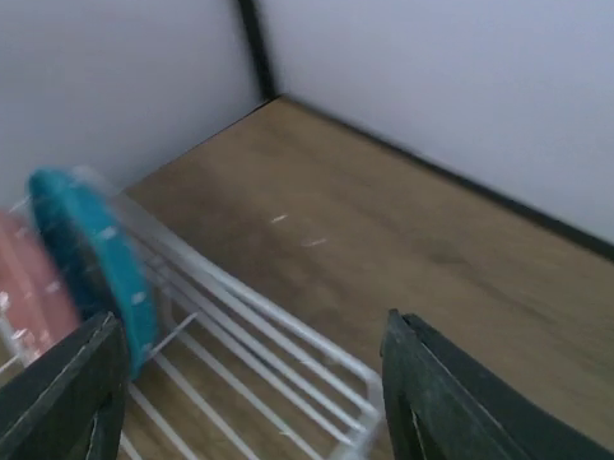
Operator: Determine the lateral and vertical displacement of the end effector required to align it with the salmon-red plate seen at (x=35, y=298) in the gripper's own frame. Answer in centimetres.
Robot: left: 14.8 / down: 15.4
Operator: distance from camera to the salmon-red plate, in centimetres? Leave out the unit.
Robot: 33.7
